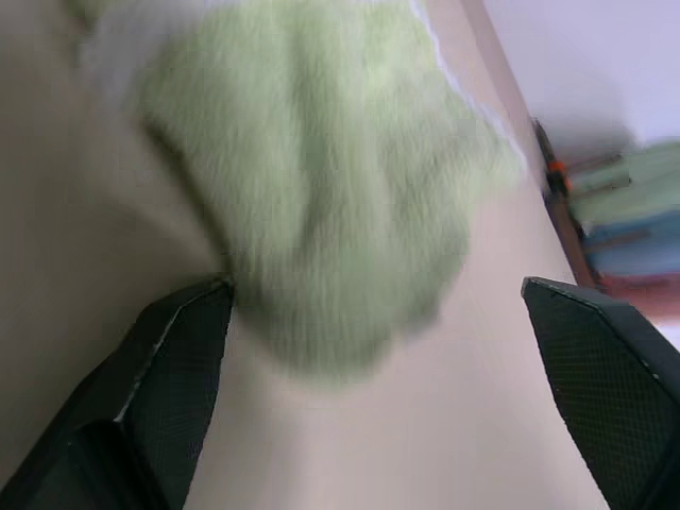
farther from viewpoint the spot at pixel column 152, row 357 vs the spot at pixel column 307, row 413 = The spot at pixel column 307, row 413
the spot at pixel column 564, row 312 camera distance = 8.3 cm
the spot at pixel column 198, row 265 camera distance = 9.0 cm
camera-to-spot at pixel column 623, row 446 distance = 6.5 cm
